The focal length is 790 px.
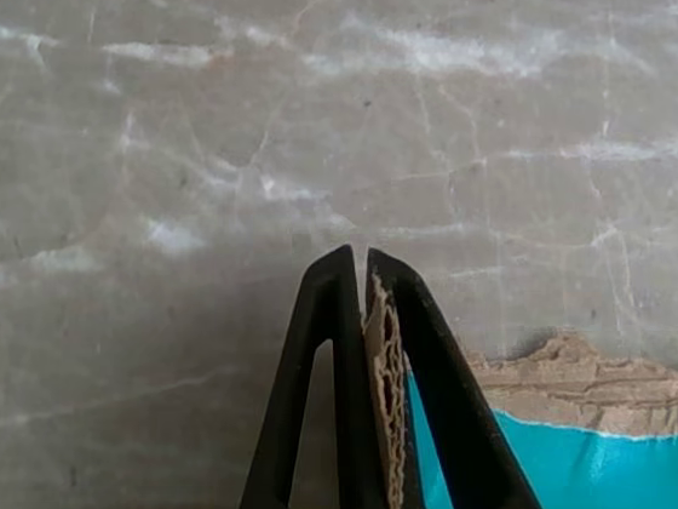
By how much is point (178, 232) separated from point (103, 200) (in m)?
0.015

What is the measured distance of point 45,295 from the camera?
0.135 meters

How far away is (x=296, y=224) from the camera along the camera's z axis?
147mm

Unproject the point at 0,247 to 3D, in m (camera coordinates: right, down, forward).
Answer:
(-0.060, -0.001, 0.137)

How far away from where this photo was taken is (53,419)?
12.8 centimetres

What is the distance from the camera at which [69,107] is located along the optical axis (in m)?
0.148

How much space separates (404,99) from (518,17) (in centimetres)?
3.3

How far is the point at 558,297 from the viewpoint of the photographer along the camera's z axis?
0.151 metres

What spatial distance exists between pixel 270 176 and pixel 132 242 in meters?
0.029

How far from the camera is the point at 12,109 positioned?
0.480 ft

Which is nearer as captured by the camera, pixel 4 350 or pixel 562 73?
pixel 4 350

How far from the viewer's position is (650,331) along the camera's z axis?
15.2cm

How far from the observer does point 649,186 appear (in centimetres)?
16.3

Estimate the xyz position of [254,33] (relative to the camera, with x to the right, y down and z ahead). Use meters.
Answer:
(-0.017, -0.044, 0.161)

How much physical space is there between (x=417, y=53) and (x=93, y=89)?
6.5cm

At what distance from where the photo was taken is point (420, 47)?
16.6cm

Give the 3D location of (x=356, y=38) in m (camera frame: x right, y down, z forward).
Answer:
(0.003, -0.044, 0.164)

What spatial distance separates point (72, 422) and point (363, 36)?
3.73 inches

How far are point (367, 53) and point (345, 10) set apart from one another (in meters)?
0.011
